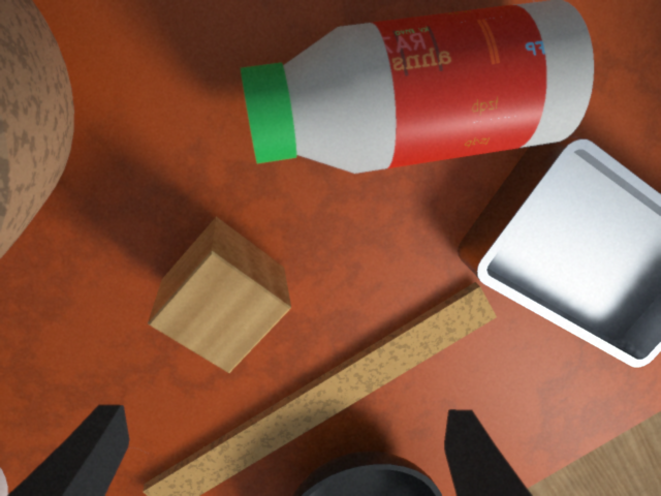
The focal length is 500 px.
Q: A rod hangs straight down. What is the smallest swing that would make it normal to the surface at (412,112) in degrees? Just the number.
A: 4
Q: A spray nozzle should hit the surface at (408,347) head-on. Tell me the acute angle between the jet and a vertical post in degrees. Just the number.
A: 0
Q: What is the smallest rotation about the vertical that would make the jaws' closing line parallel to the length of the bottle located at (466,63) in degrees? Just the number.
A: 8
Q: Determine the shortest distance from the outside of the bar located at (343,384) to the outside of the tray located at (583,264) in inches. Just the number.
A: 0.2
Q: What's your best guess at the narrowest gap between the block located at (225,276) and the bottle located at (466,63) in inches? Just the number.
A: 1.2
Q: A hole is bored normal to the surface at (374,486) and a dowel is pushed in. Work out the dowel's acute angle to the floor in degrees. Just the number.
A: 90
